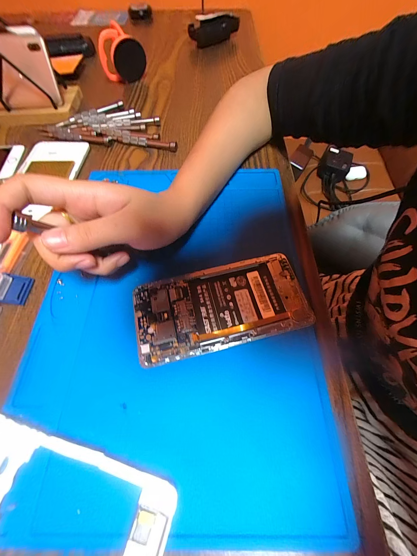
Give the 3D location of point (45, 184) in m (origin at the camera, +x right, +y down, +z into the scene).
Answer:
(-0.098, -0.057, 0.138)

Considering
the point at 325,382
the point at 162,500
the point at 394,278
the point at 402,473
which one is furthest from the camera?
the point at 402,473

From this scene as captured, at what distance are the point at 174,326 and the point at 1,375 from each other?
0.446 ft

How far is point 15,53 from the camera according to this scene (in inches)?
11.76

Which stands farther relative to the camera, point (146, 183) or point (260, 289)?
point (146, 183)

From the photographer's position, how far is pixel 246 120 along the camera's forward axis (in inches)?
10.16

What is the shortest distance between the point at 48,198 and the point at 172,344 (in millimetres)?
127

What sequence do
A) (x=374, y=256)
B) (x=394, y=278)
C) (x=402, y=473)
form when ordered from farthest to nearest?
(x=374, y=256) > (x=402, y=473) > (x=394, y=278)

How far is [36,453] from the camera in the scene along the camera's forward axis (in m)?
0.145

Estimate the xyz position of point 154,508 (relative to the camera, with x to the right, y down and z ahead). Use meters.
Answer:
(-0.031, 0.132, 0.131)

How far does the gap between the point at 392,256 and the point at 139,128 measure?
339 mm

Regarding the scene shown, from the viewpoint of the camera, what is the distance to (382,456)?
0.300 metres

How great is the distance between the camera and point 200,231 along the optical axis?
23.8 centimetres

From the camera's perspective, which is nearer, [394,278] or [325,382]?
[325,382]

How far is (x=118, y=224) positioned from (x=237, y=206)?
0.148m

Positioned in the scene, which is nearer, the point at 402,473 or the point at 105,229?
the point at 105,229

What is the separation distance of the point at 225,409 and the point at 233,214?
18.6cm

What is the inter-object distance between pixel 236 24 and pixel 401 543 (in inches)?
31.59

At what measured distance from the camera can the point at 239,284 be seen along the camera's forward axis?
201 millimetres

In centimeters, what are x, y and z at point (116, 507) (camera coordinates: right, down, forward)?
(-5.4, 13.5, 13.4)

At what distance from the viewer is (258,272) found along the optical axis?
0.205 meters

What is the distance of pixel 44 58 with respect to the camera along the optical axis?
11.97 inches

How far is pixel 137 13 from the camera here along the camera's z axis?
541 millimetres
